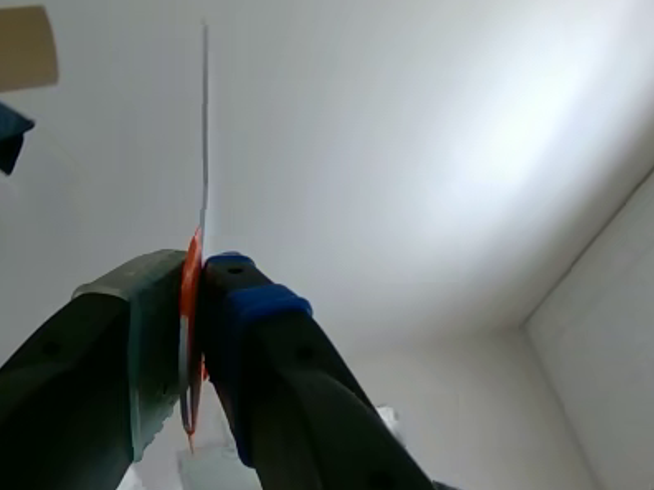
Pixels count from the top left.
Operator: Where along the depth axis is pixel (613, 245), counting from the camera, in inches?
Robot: 83in
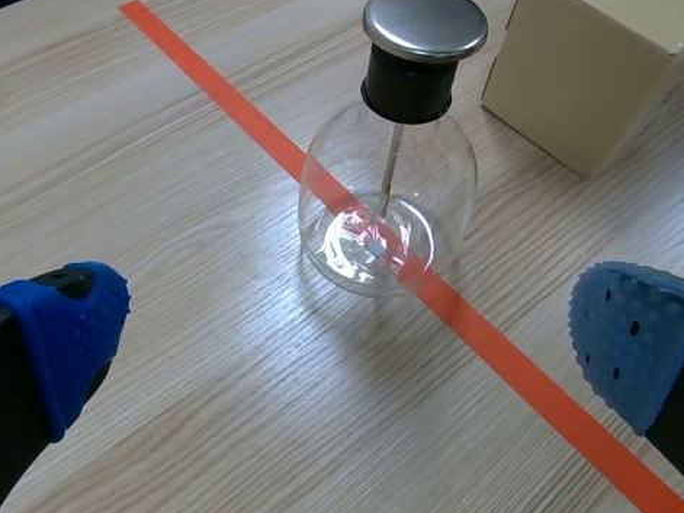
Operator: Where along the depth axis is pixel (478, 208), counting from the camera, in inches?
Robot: 15in
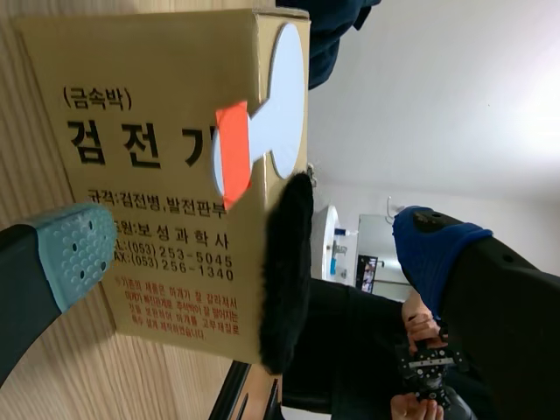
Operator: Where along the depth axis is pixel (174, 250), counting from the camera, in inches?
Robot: 7in
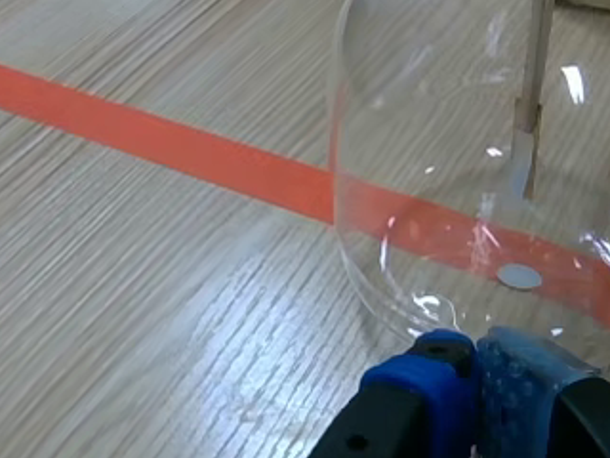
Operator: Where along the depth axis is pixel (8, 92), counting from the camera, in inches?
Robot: 12in
